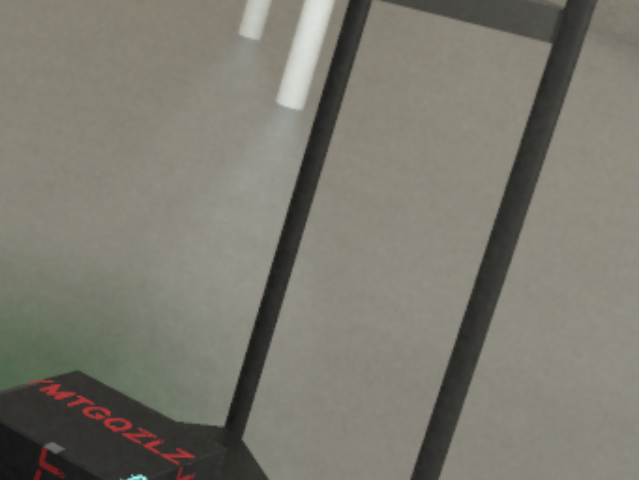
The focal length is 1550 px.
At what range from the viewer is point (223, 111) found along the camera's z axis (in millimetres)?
1397

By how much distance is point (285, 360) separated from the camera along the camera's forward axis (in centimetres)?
81.7

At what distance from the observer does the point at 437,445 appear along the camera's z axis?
20.39 inches

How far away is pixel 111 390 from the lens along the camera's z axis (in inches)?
24.00

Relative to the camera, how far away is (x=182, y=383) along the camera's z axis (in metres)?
0.745

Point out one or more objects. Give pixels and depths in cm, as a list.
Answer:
- box (85, 460): 54.4 cm

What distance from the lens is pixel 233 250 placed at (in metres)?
0.985
